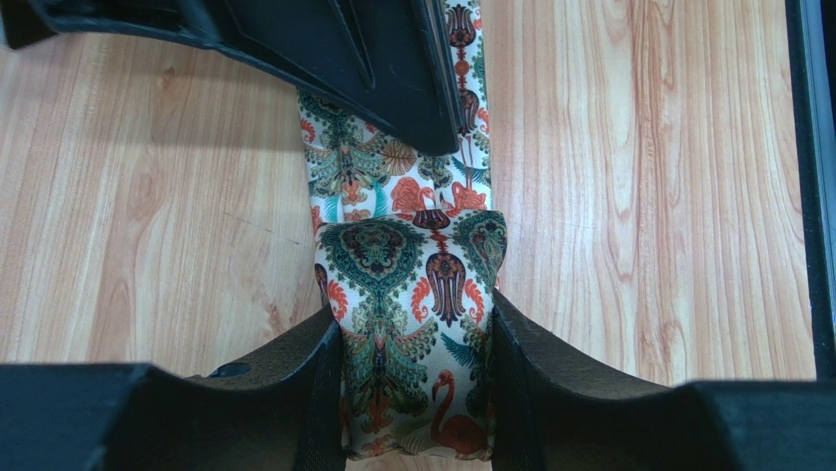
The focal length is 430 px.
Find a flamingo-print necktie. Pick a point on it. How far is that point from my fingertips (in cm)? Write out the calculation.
Where the fingertips would meet: pixel (421, 294), depth ~ 14.9 cm
Flamingo-print necktie: pixel (407, 226), depth ~ 12.9 cm
Forward = object depth - fingertip depth = 12.9 - 14.9 = -2.0 cm
Right of the fingertips ~ -0.4 cm
Down from the fingertips ~ -2.3 cm
Total distance = sqrt(forward**2 + right**2 + down**2) = sqrt((-2.0)**2 + (-0.4)**2 + (-2.3)**2) = 3.1 cm
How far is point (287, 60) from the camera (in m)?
0.126
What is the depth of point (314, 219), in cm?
16.0
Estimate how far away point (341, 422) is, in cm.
11.2
